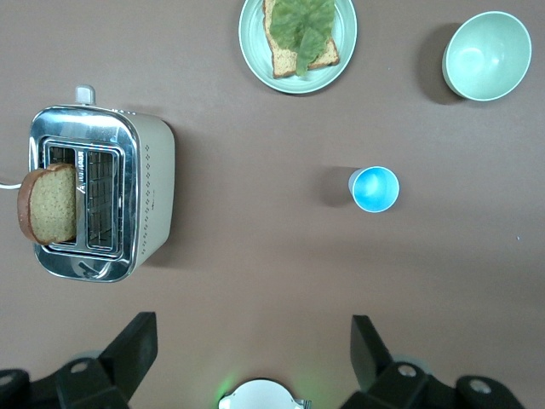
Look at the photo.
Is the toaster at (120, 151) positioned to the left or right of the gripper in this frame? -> left
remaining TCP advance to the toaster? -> 29.0 cm
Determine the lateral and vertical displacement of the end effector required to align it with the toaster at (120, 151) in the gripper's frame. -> 19.9 cm to the left and 11.4 cm up
